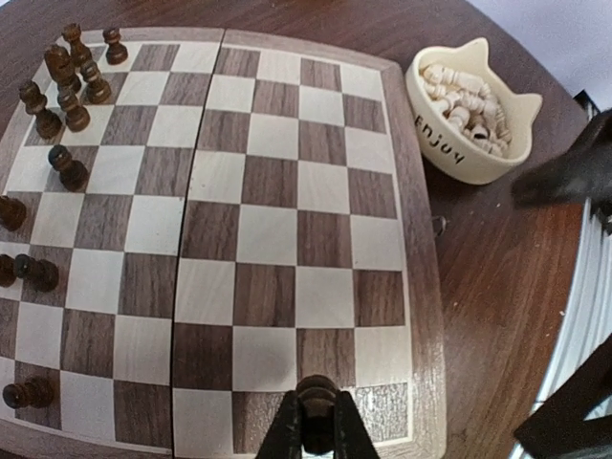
1. Please compare the point at 478,290 and the point at 76,421 and say which is nearer to the camera.
the point at 76,421
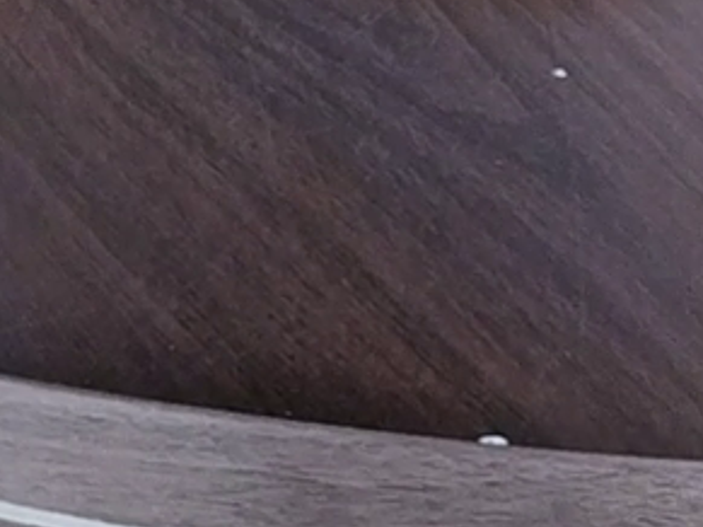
2. Please compare the point at 271,187 and the point at 146,499 and say which is nearer to the camera.
the point at 146,499
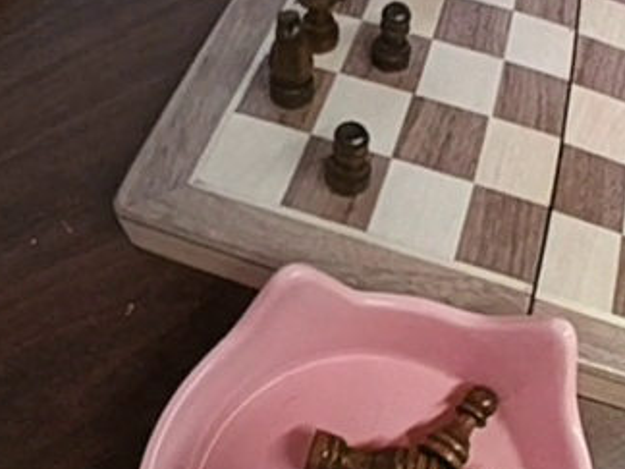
3. Please compare the point at 340,394 and the point at 519,83 and say which is nearer to the camera.
the point at 340,394
